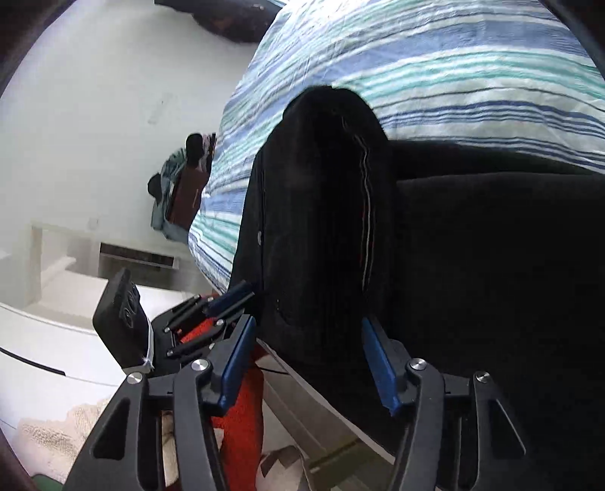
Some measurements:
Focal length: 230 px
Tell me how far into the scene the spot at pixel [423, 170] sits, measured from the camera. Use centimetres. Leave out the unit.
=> 12.0
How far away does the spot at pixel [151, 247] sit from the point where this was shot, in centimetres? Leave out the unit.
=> 161.1
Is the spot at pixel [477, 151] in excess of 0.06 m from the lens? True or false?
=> True.
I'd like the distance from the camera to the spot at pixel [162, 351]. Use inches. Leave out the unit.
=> 7.2
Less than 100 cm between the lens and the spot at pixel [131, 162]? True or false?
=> False.
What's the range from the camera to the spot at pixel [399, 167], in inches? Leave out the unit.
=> 5.2
